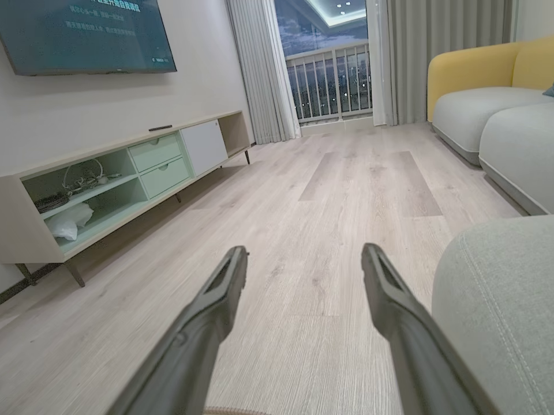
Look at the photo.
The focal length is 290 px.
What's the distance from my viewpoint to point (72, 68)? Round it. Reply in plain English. Roughly 1.5 meters from the viewpoint.
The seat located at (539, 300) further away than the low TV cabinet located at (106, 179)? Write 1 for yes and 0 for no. 0
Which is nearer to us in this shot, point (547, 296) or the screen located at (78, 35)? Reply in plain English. Looks like point (547, 296).
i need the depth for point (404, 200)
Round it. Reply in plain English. Around 1.4 meters.
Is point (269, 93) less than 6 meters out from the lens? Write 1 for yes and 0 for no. 1
